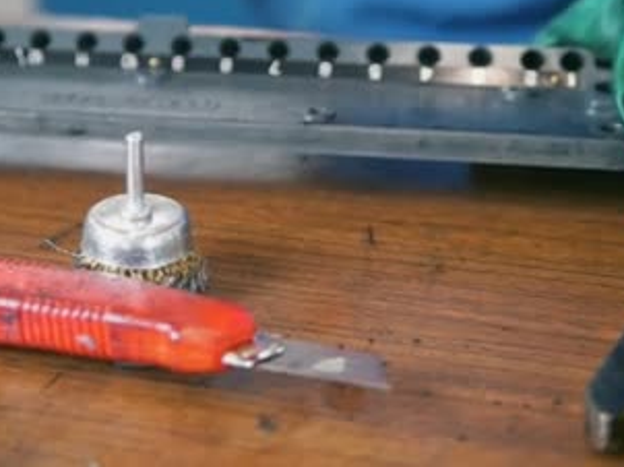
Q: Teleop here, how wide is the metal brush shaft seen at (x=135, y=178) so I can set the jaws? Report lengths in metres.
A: 0.006 metres.
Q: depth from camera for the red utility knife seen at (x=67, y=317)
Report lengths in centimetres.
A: 66.9 centimetres.
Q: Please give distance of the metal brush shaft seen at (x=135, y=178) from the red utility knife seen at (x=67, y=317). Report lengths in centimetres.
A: 6.0 centimetres.
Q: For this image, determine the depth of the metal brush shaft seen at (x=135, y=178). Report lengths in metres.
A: 0.704 metres.
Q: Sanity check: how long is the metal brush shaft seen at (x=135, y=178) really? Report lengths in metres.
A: 0.030 metres.
